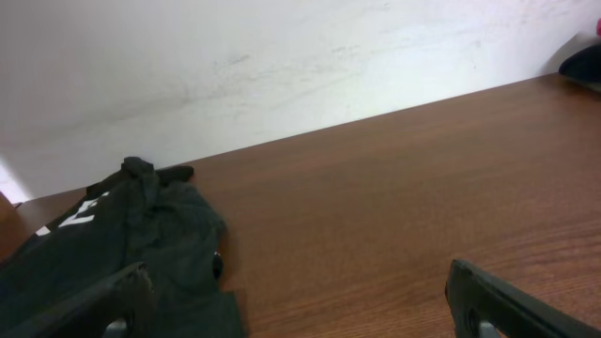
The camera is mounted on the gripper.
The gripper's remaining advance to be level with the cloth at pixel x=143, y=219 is 28.2 centimetres.
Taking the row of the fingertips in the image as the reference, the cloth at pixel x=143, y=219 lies above it.
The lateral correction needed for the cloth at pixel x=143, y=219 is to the left.
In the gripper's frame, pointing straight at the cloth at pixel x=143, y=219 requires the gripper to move down.
